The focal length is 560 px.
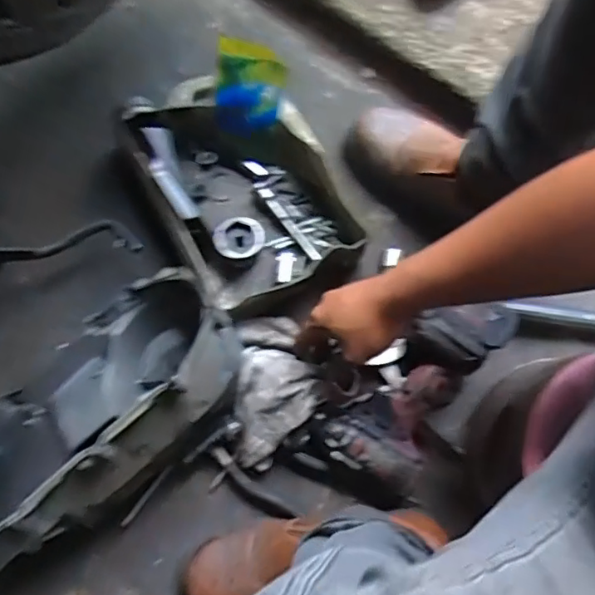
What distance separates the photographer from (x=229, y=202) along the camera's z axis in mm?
747

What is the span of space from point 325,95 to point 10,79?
426 millimetres

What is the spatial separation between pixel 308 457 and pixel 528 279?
1.081ft

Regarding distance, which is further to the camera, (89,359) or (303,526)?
(89,359)

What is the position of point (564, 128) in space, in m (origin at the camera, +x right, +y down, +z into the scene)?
(0.238, -0.151, 0.501)

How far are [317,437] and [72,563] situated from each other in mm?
305

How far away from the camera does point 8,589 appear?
61.1 cm

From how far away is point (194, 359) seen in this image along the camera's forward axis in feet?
1.709

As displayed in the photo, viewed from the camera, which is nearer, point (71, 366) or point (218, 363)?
point (218, 363)

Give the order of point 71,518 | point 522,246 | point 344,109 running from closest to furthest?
point 522,246, point 71,518, point 344,109

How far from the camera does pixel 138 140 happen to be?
693mm

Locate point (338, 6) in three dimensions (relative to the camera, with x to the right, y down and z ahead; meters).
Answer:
(0.066, -0.464, 0.896)

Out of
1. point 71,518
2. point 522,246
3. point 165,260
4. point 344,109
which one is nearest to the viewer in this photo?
point 522,246

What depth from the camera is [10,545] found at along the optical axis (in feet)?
1.676

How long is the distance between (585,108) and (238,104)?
0.393 m

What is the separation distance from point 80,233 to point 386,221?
0.384 metres

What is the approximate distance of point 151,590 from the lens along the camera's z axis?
61.8 cm

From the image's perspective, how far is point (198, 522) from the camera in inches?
25.07

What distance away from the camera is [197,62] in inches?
31.98

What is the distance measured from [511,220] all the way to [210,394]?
319 mm

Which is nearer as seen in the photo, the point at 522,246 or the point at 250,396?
the point at 522,246

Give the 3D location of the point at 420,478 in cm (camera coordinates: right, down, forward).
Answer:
(14.1, 20.6, 64.1)

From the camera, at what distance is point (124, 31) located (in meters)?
0.812
